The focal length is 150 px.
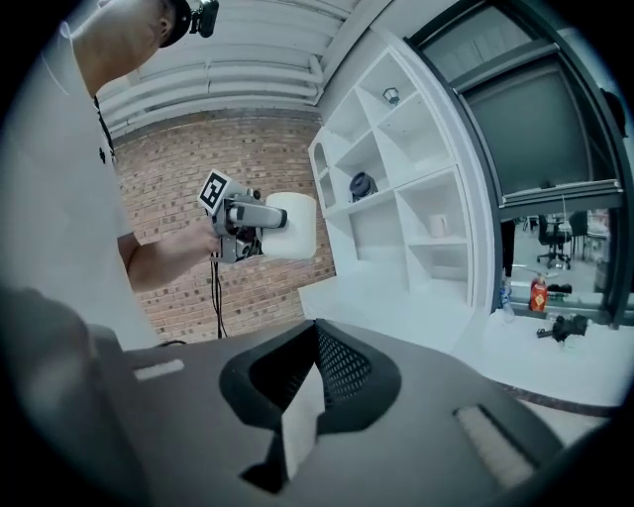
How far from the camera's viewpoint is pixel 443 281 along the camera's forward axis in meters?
0.63

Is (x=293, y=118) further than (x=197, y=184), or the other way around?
(x=293, y=118)

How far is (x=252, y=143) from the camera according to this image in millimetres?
1128

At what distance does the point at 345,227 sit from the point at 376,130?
837 millimetres

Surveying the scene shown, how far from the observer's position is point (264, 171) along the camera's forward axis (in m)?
1.18

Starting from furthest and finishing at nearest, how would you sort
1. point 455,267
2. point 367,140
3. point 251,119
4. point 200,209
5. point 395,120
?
1. point 251,119
2. point 200,209
3. point 367,140
4. point 455,267
5. point 395,120

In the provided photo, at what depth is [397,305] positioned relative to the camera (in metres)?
0.59

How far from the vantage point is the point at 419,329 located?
16.18 inches

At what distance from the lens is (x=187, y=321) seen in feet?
2.99

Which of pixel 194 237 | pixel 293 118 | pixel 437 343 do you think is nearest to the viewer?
pixel 194 237

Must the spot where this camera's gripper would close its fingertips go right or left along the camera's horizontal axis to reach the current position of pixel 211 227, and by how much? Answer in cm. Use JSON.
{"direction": "left", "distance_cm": 17.5}

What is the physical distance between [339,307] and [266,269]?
0.71 metres

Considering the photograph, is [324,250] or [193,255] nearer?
[193,255]

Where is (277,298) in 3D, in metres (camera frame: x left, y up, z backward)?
(0.338, -0.416, -1.217)

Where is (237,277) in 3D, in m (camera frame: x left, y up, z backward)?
(0.635, -0.222, -1.091)

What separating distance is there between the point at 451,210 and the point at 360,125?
0.88 metres

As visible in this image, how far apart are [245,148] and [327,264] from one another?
1319mm

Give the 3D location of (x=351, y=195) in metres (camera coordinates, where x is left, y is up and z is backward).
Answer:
(-0.239, 0.386, -1.019)

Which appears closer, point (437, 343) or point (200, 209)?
point (437, 343)

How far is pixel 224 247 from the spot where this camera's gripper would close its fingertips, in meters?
0.20

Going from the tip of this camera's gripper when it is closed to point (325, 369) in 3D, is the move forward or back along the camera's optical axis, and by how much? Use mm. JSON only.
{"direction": "back", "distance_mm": 19}

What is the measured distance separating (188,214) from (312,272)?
114.9cm

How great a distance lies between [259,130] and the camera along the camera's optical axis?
1.15 metres

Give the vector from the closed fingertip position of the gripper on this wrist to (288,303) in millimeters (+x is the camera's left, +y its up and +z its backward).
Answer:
(245, -417, -1147)

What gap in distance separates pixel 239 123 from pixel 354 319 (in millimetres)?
1808

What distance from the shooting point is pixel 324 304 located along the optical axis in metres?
0.80

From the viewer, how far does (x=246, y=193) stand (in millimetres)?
252
